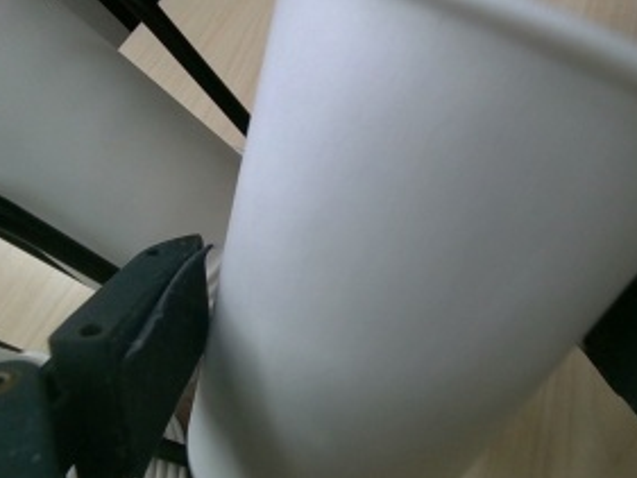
Estimate depth: the spot at 572,470. (Unit: centimeters) Format: JSON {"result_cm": 13.0}
Estimate depth: the spot at 119,334. (Unit: centimeters) Format: JSON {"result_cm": 6.5}
Estimate depth: the spot at 196,157. (Unit: centimeters) Format: JSON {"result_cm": 15.8}
Estimate depth: the spot at 631,454. (Unit: centimeters) Format: JSON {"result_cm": 12.6}
